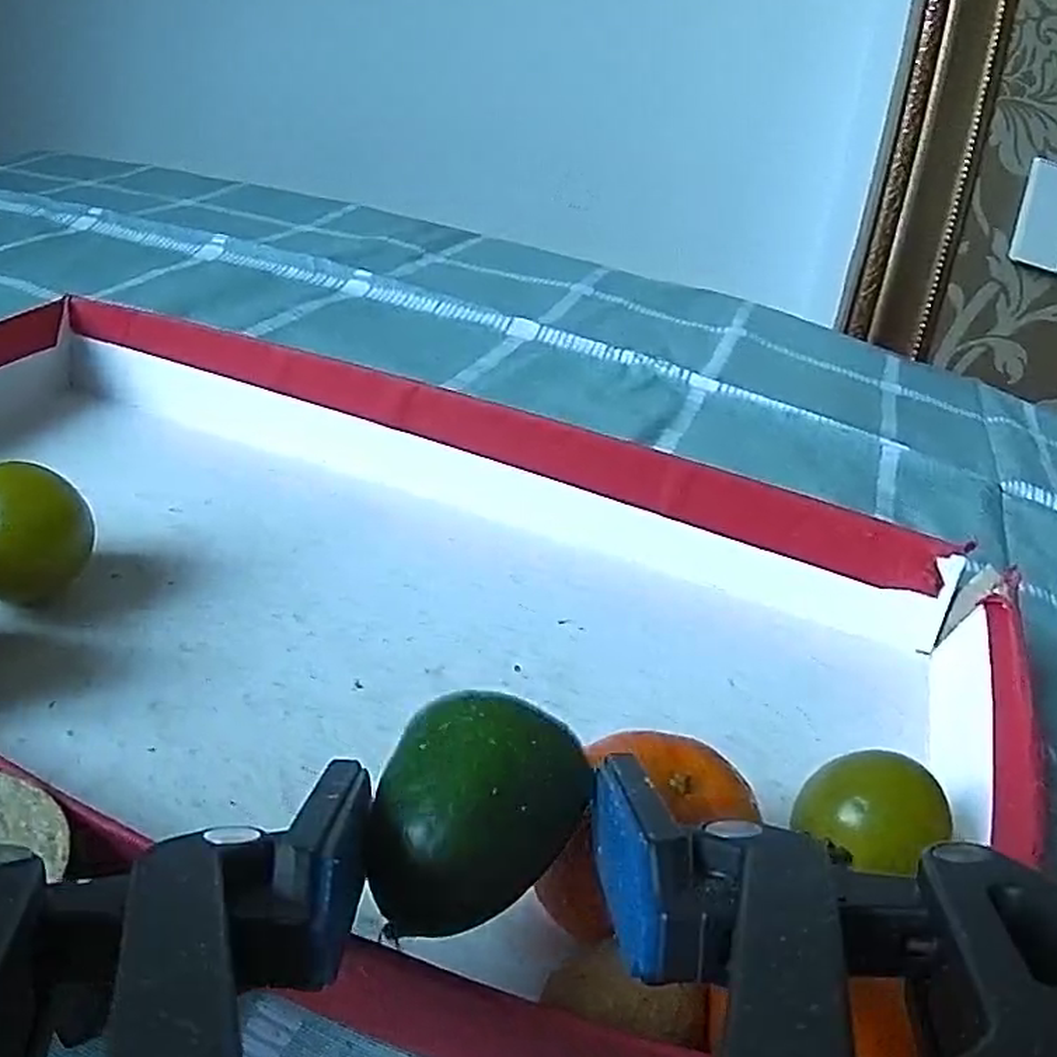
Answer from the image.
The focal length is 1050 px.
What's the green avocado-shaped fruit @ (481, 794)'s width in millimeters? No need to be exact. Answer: 24 millimeters.
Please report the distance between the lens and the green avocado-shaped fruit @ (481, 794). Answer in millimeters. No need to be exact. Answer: 129 millimeters.
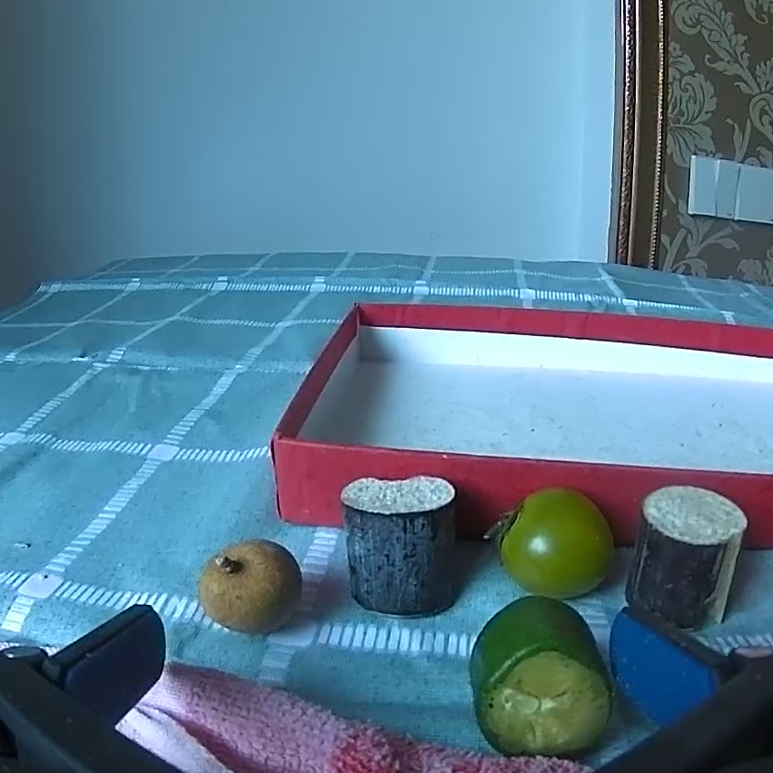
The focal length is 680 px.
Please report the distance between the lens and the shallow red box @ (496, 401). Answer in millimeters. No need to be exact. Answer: 343 millimeters.
